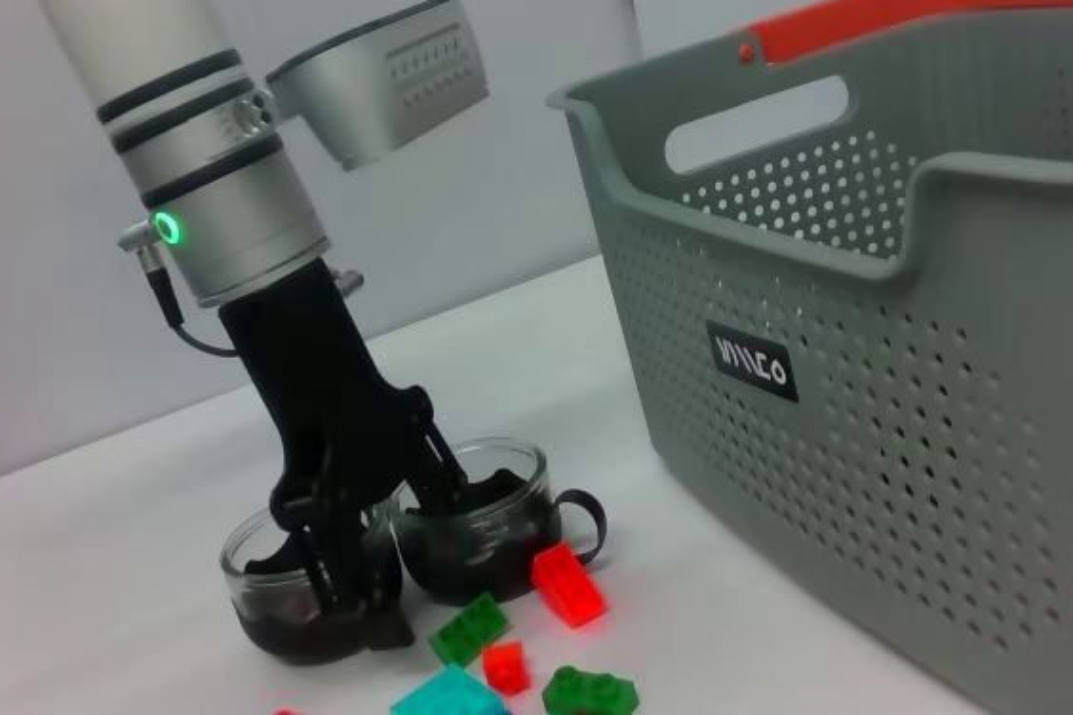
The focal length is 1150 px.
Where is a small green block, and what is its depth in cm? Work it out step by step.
Position in the image: (478, 624)
Opposite edges: (440, 658), (500, 608)
Size in pixels = sqrt((500 - 440)^2 + (658 - 608)^2) = 78 px
True size: about 3.5 cm
Distance = focal length * true size / size in pixels = 1150 * 3.5 / 78 = 51.6 cm
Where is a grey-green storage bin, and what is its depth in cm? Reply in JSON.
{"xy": [841, 295], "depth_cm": 36.7}
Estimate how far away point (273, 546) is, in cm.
56.1
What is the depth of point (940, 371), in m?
0.336
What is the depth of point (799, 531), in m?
0.452
